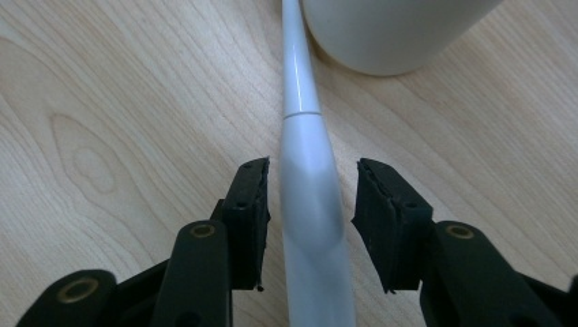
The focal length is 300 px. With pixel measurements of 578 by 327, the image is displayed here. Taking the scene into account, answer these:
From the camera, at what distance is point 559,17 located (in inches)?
5.46

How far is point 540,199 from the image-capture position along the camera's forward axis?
0.13 meters

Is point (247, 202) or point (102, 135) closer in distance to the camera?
point (247, 202)

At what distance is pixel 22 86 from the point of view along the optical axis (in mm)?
134

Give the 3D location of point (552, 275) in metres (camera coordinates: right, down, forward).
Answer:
(0.115, 0.048, 0.128)

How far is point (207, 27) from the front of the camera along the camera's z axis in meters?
0.14

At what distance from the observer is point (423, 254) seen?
0.239 ft

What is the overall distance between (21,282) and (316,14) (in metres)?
0.17

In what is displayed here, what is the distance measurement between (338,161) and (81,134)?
11.6cm

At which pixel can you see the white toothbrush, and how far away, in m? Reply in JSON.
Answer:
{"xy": [307, 170], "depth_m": 0.098}

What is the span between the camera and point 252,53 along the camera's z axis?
13.6 centimetres

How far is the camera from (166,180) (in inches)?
5.14

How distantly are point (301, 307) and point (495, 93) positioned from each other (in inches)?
5.00

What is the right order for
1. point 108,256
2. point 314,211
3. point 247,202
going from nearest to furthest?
point 247,202 → point 314,211 → point 108,256

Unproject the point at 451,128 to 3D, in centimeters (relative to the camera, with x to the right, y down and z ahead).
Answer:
(7.4, -1.6, 13.3)

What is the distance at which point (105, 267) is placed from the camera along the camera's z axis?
12.6 cm

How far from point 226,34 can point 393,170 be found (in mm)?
99

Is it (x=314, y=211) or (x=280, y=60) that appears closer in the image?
(x=314, y=211)
